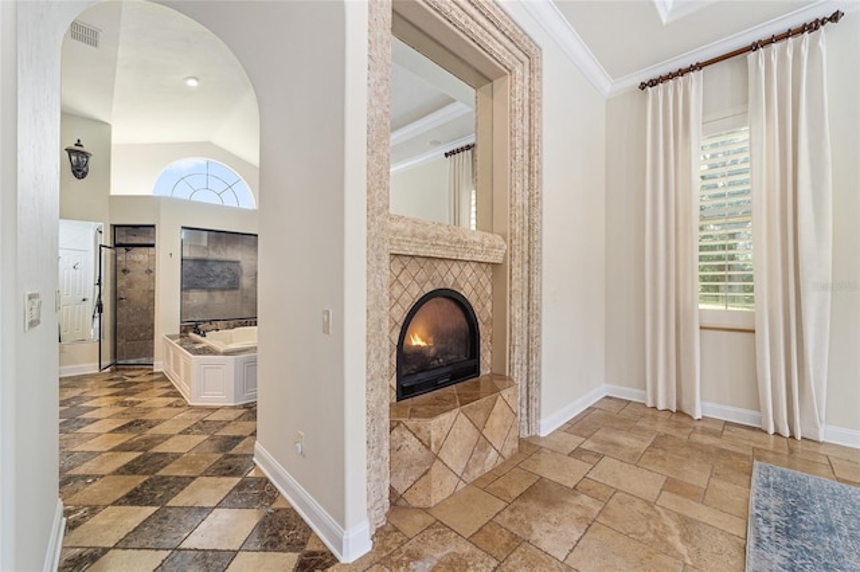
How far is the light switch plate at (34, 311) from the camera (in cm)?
121.3
